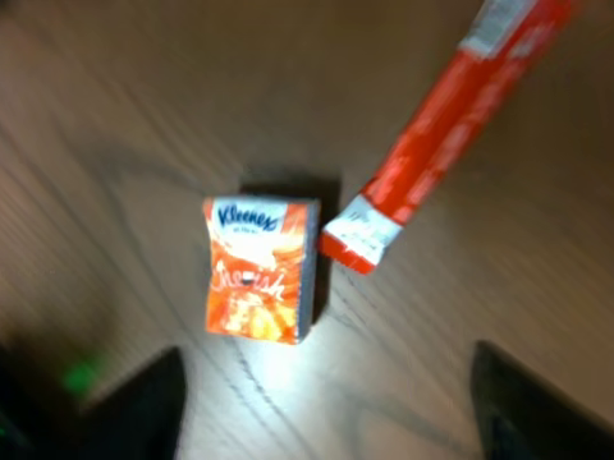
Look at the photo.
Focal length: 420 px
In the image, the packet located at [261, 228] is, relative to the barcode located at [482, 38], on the left.
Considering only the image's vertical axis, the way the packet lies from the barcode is down.
